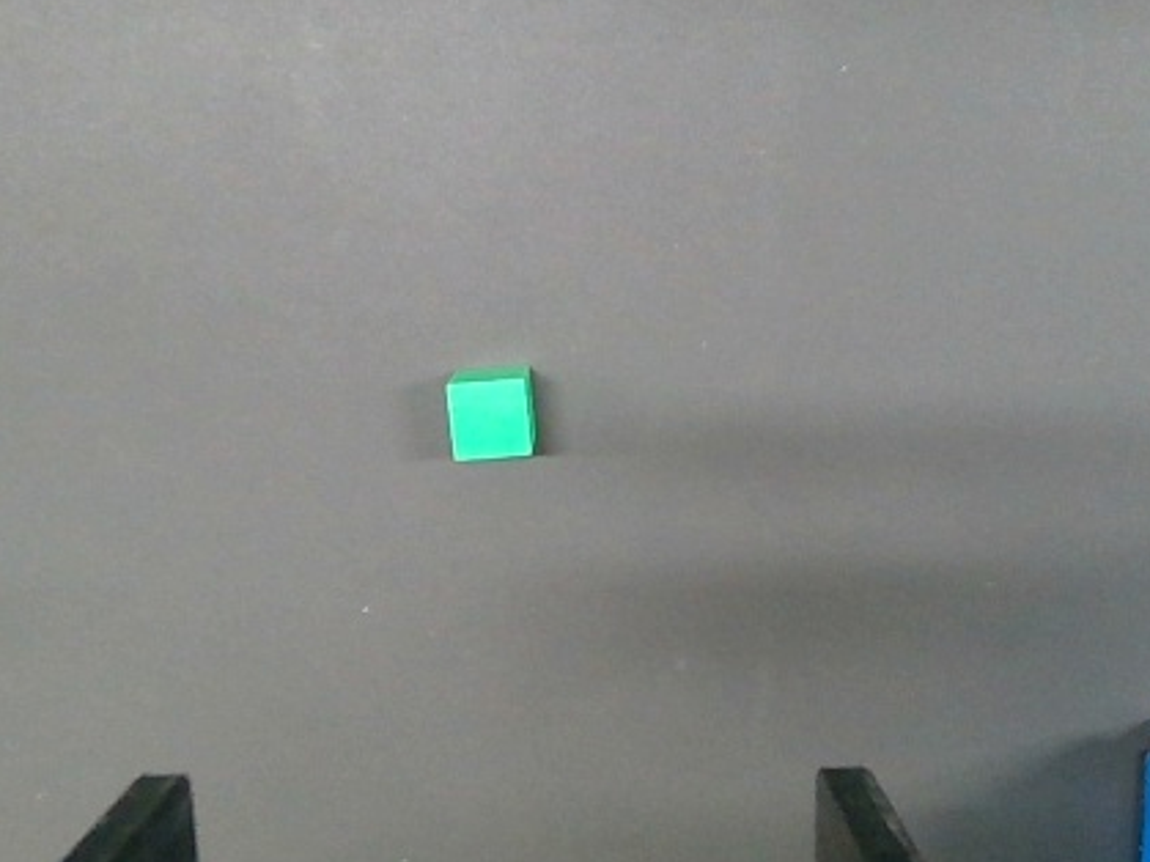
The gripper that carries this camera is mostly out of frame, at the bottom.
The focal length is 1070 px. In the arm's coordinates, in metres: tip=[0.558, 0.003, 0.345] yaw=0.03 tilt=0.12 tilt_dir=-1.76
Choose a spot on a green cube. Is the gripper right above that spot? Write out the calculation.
Green cube: at (492, 421)
Spot straight below the gripper: (573, 421)
Gap right in the image: about -0.035 m
Gap up in the image: about 0.006 m
Image right, in the arm's axes = (cos(yaw), sin(yaw)) = (cos(0.03), sin(0.03)) = (1.000, 0.030)
Image up, in the arm's axes = (-sin(yaw), cos(yaw)) = (-0.030, 1.000)
Move = gap right * image right + gap up * image up = -0.035 * (1.000, 0.030) + 0.006 * (-0.030, 1.000) = (-0.035, 0.005) m
Goal = tip + move = (0.558, 0.003) + (-0.035, 0.005) = (0.523, 0.008) m
Distance to move = sqrt((-0.035)^2 + 0.005^2) = 0.035 m
Lined up (within 0.02 m)? 0.035 >= 0.02, so no
